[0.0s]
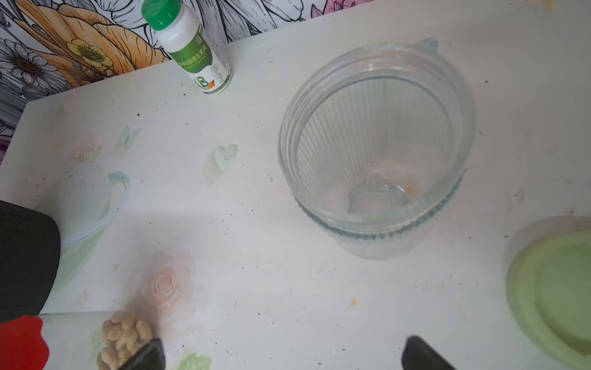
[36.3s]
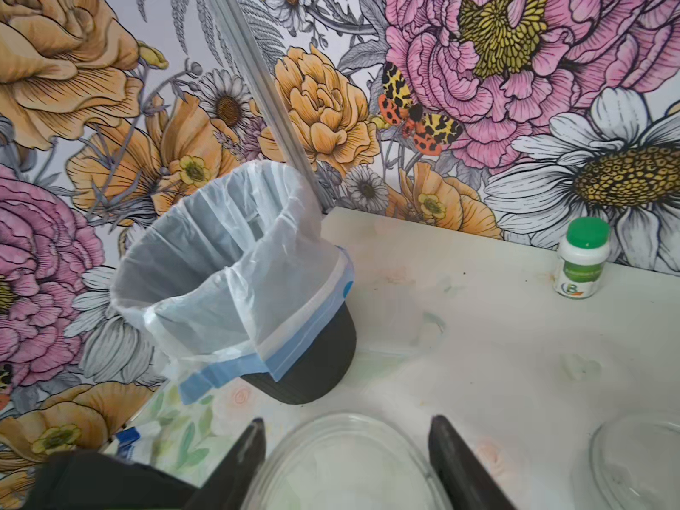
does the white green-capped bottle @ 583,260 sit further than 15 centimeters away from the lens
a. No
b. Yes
b
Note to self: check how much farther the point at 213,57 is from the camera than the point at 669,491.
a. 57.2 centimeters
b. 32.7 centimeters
b
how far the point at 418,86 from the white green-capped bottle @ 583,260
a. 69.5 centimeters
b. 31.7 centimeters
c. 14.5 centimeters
b
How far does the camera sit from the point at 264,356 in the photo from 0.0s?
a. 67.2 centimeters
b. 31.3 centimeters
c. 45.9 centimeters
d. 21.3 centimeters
d
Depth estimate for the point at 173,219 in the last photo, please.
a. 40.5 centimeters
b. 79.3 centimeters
a
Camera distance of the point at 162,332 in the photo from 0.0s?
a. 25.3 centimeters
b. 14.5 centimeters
a
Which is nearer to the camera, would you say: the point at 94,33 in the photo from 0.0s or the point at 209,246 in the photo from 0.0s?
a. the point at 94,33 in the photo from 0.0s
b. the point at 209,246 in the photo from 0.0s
b
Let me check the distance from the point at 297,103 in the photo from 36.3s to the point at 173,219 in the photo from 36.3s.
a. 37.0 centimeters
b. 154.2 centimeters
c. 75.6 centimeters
a
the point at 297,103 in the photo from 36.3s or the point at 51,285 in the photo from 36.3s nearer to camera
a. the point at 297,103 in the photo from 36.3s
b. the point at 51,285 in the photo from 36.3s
b
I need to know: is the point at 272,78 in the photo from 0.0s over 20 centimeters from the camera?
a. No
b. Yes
b
